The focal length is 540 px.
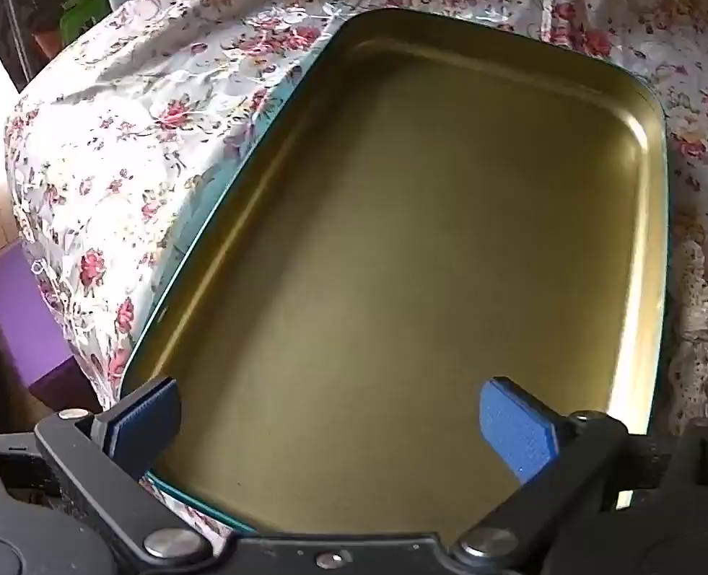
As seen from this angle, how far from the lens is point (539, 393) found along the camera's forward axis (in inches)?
8.92

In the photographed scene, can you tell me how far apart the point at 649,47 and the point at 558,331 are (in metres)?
0.245

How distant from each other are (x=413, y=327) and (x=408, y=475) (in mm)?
66

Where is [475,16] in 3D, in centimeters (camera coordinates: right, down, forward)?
(8.7, -19.0, 34.1)

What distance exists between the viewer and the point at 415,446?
0.217 m

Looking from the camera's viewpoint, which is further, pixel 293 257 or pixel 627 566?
pixel 293 257

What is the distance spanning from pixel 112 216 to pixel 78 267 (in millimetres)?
38

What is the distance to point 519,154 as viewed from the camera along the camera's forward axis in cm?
28.7

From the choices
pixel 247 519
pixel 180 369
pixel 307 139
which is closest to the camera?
pixel 247 519

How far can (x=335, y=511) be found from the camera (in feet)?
0.672

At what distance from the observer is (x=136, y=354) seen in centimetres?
20.2

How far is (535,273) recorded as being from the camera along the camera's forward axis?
253 mm

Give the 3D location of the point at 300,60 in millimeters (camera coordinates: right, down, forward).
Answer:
(-32, -136, 303)

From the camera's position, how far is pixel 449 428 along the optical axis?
0.221 metres

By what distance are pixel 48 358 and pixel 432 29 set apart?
0.520 meters

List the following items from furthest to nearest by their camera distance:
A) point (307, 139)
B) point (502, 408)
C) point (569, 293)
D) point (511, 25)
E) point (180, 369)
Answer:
point (511, 25) > point (307, 139) > point (569, 293) > point (180, 369) > point (502, 408)

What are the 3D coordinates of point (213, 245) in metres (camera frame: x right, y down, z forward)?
(-0.064, -0.019, 0.241)

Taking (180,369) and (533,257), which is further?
(533,257)

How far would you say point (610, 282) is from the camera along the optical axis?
0.249 metres

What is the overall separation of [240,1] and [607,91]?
26.4 centimetres

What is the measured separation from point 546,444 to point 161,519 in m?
0.072

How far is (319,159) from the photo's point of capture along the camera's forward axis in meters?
0.287

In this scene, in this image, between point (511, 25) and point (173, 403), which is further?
point (511, 25)
